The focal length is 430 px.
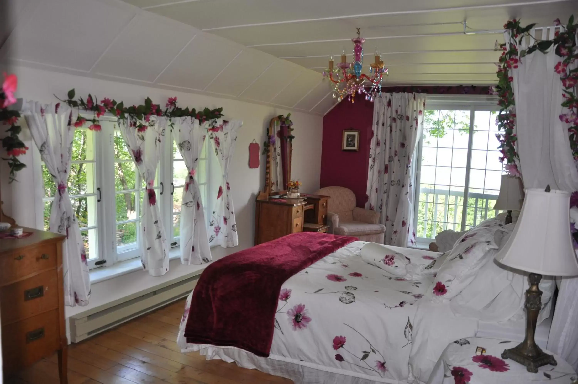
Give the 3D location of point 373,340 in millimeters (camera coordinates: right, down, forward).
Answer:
(488, 860, 2502)

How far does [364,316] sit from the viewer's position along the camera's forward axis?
2527 mm

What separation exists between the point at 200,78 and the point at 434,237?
4.08 m

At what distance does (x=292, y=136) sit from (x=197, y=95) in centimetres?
167

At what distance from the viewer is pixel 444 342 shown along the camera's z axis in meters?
2.32

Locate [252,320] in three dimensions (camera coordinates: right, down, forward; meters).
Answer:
(-0.23, 0.82, 2.77)

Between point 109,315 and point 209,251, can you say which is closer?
point 109,315

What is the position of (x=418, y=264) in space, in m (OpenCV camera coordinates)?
(0.98, 0.54, 3.25)

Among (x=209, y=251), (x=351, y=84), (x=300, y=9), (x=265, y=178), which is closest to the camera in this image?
(x=300, y=9)

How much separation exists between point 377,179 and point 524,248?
4459 mm

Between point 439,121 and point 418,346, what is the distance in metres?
4.34

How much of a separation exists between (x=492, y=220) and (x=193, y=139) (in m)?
2.70

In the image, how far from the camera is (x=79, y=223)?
3.41 m

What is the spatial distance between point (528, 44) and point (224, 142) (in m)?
3.01

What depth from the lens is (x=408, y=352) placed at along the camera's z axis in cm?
241

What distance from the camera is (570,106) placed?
2029 mm

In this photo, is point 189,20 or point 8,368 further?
point 189,20

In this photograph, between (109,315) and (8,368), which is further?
(109,315)

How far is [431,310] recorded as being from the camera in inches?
95.8

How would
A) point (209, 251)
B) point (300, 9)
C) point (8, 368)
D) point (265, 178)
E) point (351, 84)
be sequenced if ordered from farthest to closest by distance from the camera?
point (265, 178)
point (209, 251)
point (351, 84)
point (300, 9)
point (8, 368)

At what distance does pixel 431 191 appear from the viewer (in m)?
6.17

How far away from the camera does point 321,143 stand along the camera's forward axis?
6.75m

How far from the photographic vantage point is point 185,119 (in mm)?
3992
